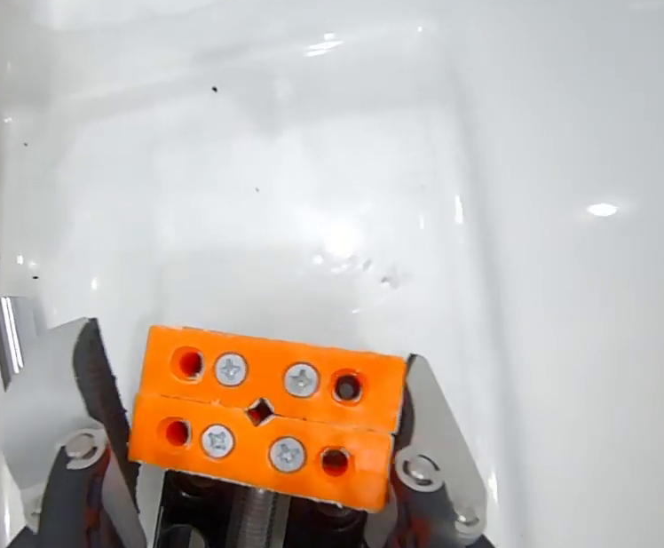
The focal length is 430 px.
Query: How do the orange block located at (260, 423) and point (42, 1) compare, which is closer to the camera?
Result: The orange block located at (260, 423).
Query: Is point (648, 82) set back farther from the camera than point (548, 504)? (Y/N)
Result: Y.
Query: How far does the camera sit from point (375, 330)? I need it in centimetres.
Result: About 13.9 cm.
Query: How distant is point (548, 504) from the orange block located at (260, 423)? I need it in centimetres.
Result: About 9.5 cm.
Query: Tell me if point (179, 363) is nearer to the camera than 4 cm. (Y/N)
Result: N.
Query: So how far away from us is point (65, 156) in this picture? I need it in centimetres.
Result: About 15.4 cm.
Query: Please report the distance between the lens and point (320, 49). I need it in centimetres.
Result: About 16.6 cm.
